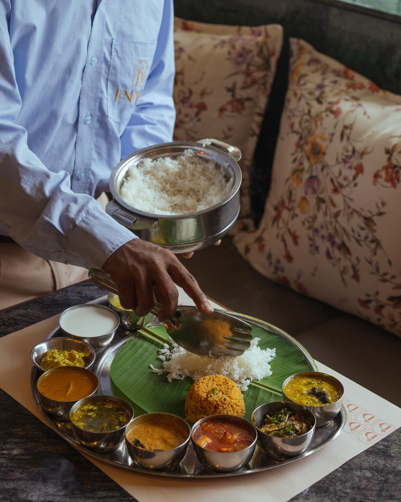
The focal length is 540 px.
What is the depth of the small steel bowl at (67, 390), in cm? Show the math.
Opposite edges: (36, 387), (98, 387)
True span ≈ 10.5 cm
Span in pixels = 98 − 36 = 62 px
Depth = focal length × true span ÷ span in pixels = 540 × 10.5 ÷ 62 = 91.5 cm
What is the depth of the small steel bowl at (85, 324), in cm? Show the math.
Opposite edges: (58, 324), (119, 324)
True span ≈ 12.6 cm
Span in pixels = 119 − 58 = 61 px
Depth = focal length × true span ÷ span in pixels = 540 × 12.6 ÷ 61 = 111.5 cm
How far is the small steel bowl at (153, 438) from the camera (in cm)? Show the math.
Opposite edges: (125, 441), (189, 441)
True span ≈ 9.9 cm
Span in pixels = 189 − 125 = 64 px
Depth = focal length × true span ÷ span in pixels = 540 × 9.9 ÷ 64 = 83.5 cm
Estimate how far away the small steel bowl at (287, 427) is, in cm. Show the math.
Opposite edges: (252, 422), (315, 422)
True span ≈ 10.2 cm
Span in pixels = 315 − 252 = 63 px
Depth = focal length × true span ÷ span in pixels = 540 × 10.2 ÷ 63 = 87.4 cm
